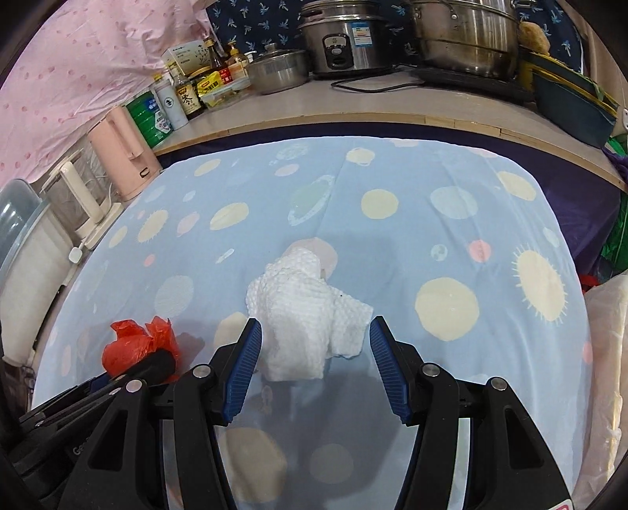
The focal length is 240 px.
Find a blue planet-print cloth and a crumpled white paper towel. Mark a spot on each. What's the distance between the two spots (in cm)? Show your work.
Blue planet-print cloth: pixel (432, 243), depth ≈ 17.0 cm
Crumpled white paper towel: pixel (304, 314), depth ≈ 13.0 cm
Gap across the image ≈ 10.4 cm
Depth gap = 17.0 - 13.0 = 4.0 cm
Straight-line distance = √(gap across the image² + depth gap²) = √(10.4² + 4.0²) = 11.1 cm
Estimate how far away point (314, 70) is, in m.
0.525
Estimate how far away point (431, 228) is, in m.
0.178
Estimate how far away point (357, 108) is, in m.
0.319
